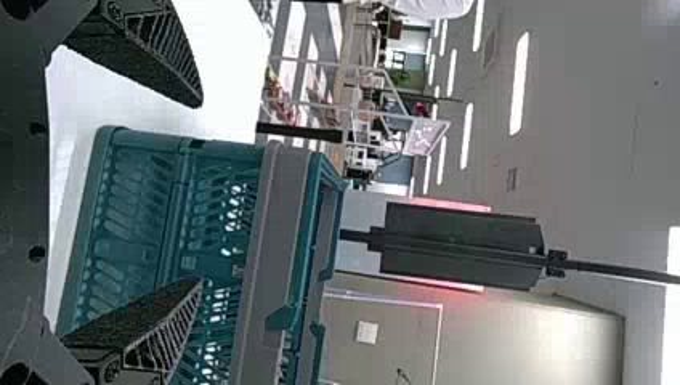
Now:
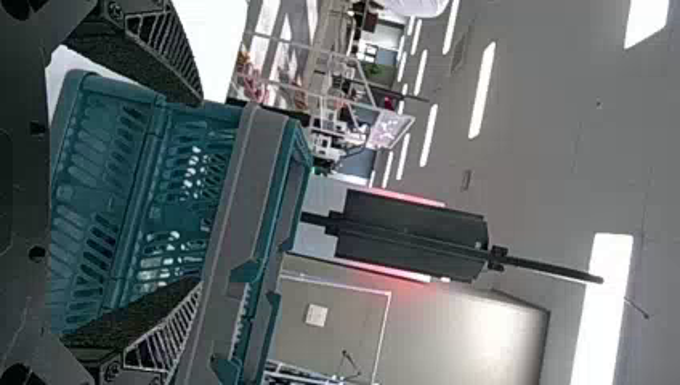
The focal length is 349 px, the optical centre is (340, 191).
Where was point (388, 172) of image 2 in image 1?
[428, 178]
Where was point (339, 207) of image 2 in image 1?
[380, 222]
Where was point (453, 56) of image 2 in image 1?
[484, 53]
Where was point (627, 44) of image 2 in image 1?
out of view
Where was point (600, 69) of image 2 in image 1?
[654, 45]
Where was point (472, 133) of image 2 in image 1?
[513, 131]
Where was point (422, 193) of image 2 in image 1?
[466, 196]
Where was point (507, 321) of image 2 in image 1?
[576, 329]
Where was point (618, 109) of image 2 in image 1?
out of view
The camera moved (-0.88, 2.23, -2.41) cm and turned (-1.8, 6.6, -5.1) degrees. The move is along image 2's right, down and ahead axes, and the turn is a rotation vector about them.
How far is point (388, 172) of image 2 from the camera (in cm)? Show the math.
In image 1: (428, 178)
Lens distortion: small
Without the rotation = (428, 178) rotated by (1.8, -6.6, 5.1) degrees = (388, 173)
Disparity in y = 173 - 172 = 1 px, too small to triangulate
Depth by eye ≈ 699.4 cm
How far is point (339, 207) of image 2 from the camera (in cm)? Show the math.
In image 1: (380, 222)
Lens distortion: small
Without the rotation = (380, 222) rotated by (1.8, -6.6, 5.1) degrees = (337, 212)
Disparity in y = 212 - 207 = 5 px, too small to triangulate
Depth by eye ≈ 240.8 cm
